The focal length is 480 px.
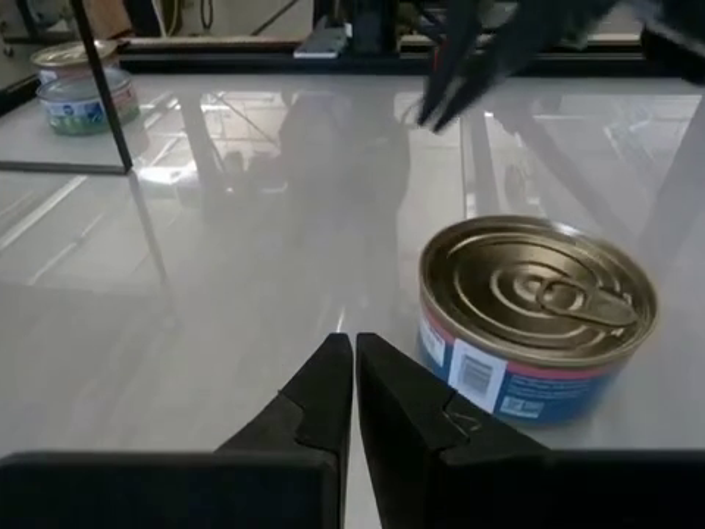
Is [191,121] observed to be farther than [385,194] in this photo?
Yes

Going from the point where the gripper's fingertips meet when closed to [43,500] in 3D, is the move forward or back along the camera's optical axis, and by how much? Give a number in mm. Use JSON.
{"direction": "back", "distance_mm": 77}

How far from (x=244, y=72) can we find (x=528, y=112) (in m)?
0.31

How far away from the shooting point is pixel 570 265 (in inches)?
7.55

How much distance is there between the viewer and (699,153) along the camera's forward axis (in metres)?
0.37

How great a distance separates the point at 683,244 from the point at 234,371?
0.26 meters

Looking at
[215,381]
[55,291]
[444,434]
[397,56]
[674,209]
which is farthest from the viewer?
[397,56]

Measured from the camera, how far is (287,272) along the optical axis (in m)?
0.27

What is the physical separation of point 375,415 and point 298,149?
33.1 cm

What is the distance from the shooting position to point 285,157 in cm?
37.3

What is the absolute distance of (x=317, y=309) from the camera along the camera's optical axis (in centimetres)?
24.4

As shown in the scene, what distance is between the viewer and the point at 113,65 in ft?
1.55

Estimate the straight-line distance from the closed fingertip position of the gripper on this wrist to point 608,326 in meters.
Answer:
0.10

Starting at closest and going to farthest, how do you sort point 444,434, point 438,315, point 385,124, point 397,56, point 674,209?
point 444,434 < point 438,315 < point 674,209 < point 385,124 < point 397,56

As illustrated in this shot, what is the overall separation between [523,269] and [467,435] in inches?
5.55

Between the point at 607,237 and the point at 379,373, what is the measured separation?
0.843ft

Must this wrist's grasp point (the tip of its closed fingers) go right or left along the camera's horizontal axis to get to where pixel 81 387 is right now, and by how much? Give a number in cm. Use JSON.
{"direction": "left", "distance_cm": 12.2}

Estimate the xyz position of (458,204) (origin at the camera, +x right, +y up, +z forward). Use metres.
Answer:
(0.069, 0.039, 0.320)

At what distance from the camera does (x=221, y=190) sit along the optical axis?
33.8 cm

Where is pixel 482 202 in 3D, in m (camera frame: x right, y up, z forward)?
(0.085, 0.041, 0.323)

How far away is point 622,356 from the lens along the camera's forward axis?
160mm

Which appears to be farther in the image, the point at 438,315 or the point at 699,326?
the point at 699,326

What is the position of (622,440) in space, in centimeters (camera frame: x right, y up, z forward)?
(10.3, -6.8, 19.1)

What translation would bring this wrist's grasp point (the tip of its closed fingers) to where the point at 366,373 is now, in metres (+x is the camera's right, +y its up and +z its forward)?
(0.002, 0.000, -0.023)

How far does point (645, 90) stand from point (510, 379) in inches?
16.85

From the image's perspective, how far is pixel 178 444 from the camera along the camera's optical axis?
0.601ft

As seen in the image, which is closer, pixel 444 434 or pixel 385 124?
pixel 444 434
